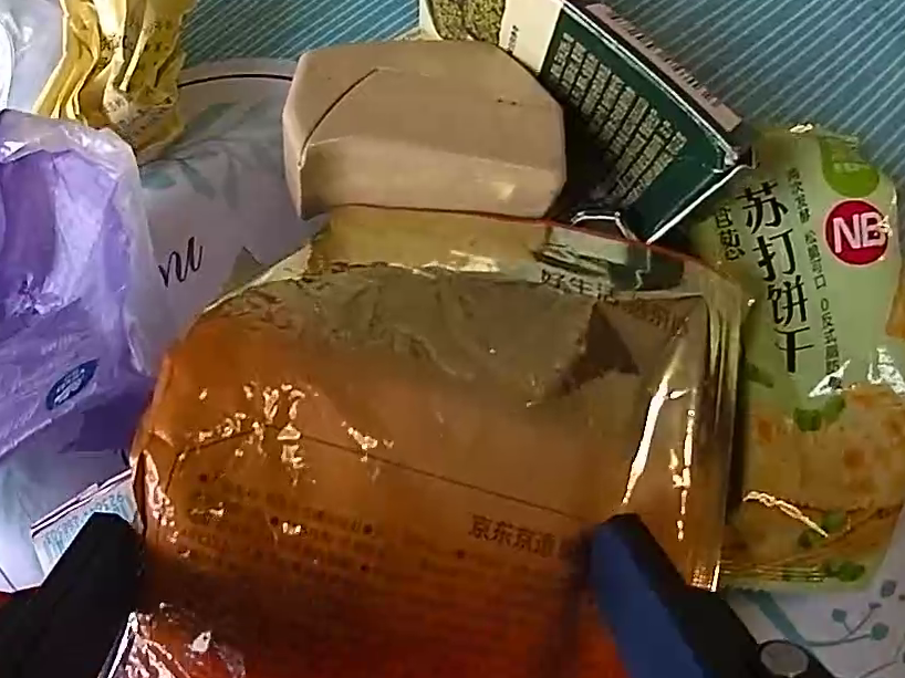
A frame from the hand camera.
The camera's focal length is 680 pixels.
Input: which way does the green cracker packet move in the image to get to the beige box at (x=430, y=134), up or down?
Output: up
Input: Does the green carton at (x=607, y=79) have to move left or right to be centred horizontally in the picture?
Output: left
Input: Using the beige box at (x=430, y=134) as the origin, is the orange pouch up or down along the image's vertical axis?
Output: down
